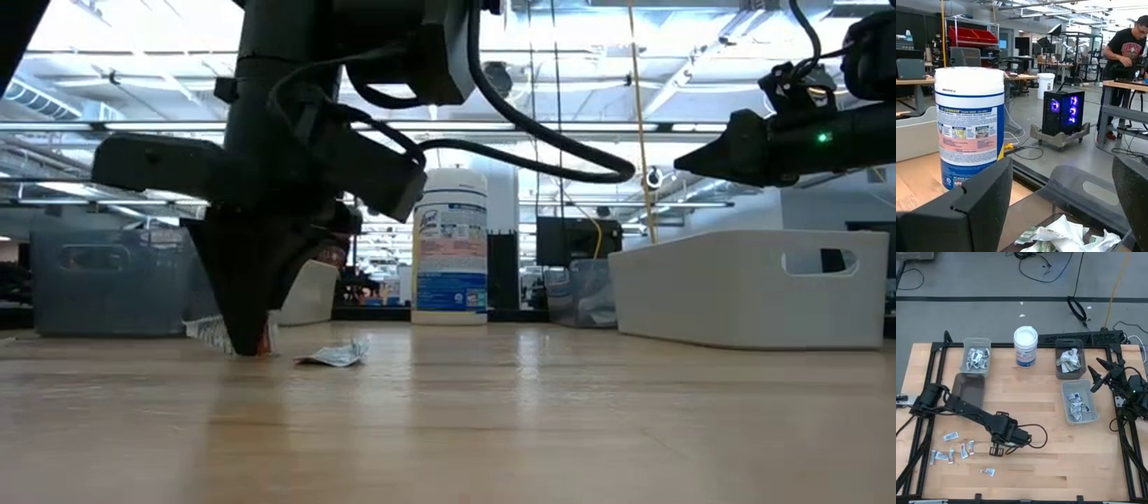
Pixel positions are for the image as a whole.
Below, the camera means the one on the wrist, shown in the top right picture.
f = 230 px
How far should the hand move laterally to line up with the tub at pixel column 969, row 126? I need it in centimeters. Approximately 11.5 cm to the left.
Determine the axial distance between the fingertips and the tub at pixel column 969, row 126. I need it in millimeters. Around 229 mm forward.
